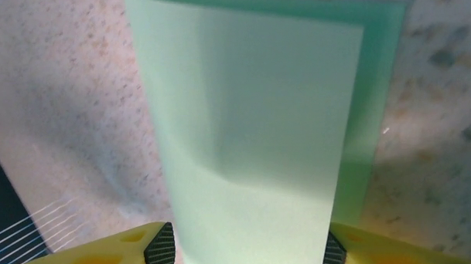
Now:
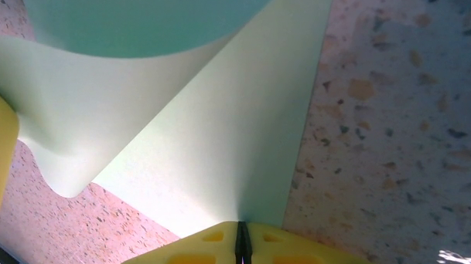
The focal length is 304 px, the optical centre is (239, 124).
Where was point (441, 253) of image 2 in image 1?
out of view
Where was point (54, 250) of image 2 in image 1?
out of view
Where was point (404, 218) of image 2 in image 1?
out of view
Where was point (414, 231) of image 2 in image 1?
out of view
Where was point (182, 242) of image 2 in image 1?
on the gripper
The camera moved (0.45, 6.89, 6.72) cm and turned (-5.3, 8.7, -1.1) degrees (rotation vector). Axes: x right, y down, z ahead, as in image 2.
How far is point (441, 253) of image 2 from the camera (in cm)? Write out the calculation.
Same point in image 1: out of view, so can't triangulate
Estimated depth ≈ 6.1 cm
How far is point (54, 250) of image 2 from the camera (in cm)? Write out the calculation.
Same point in image 1: out of view, so can't triangulate
Estimated depth ≈ 26.2 cm
